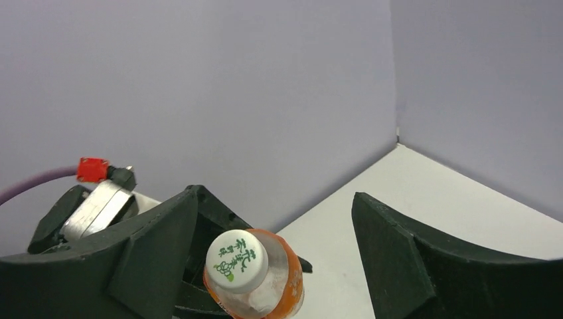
my fingertips and the white cap: how far apart? A rough figure will do. Reply in plain English.
Answer: Measured from the fingertips, the white cap is 4 centimetres away.
What is the separation between the fingertips and the orange bottle? A rough figure will do. Reply in plain English.
Answer: Measured from the fingertips, the orange bottle is 4 centimetres away.
